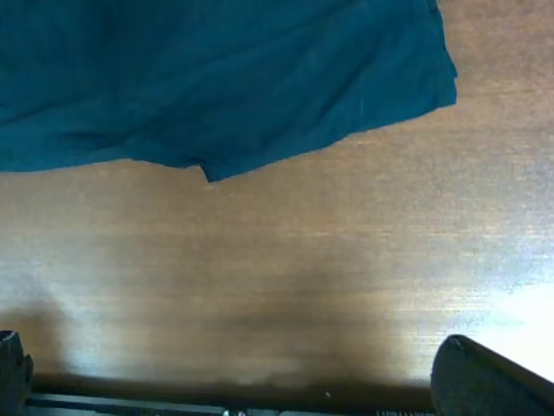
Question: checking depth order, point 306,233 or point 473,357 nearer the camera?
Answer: Point 473,357

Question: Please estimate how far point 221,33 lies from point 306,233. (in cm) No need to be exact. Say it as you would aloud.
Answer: Nineteen centimetres

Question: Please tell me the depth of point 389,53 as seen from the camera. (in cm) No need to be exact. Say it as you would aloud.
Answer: Thirty-five centimetres

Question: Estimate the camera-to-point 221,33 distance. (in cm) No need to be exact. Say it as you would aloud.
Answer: Thirty-seven centimetres

